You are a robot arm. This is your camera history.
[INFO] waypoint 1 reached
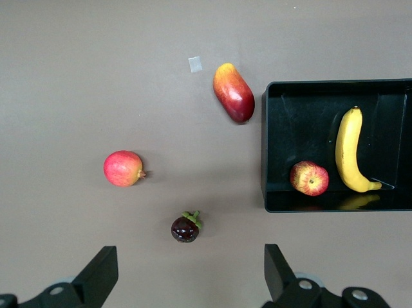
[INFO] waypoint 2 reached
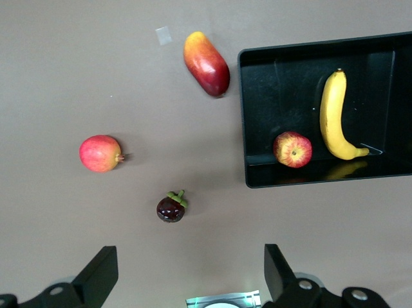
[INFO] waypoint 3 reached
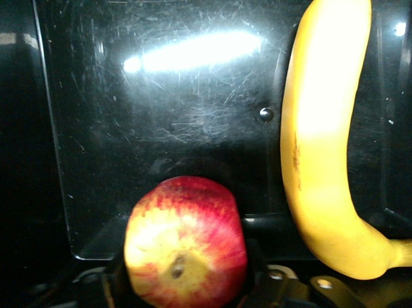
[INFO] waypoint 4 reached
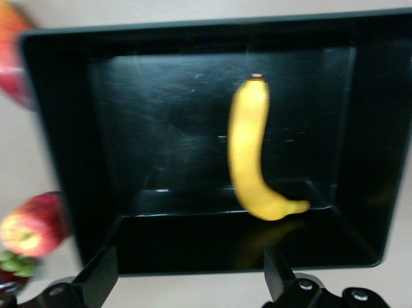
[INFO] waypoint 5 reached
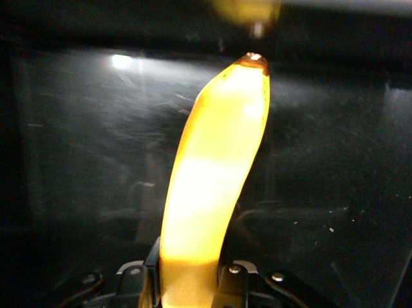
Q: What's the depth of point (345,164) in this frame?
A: That's 6.9 inches.
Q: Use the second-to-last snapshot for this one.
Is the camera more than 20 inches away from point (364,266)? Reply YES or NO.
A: NO
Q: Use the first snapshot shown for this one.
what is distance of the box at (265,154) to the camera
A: Maybe 18.4 inches.
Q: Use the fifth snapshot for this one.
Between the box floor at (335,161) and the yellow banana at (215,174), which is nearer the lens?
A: I'd say the yellow banana.
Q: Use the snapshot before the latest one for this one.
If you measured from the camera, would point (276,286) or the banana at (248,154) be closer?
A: Going with point (276,286).
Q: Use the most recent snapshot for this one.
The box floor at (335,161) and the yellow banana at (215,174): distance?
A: I'd say 4.3 inches.
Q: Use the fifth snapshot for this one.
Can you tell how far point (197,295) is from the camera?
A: 4.8 inches, roughly.
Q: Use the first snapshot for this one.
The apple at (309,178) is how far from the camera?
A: Depth: 19.4 inches.
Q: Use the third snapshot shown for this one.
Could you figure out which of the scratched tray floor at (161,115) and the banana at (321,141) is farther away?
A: That would be the scratched tray floor.
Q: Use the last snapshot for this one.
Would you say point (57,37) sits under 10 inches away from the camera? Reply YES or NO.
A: YES
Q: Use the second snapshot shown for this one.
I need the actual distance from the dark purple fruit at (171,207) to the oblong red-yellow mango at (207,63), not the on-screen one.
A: My estimate is 11.8 inches.
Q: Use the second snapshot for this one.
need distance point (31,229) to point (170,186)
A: I get 14.8 inches.
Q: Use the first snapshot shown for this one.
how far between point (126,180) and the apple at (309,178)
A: About 14.4 inches, straight-line.
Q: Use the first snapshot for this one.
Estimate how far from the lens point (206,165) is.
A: Approximately 22.1 inches.
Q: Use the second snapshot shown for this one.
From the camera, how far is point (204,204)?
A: Somewhere near 22.9 inches.
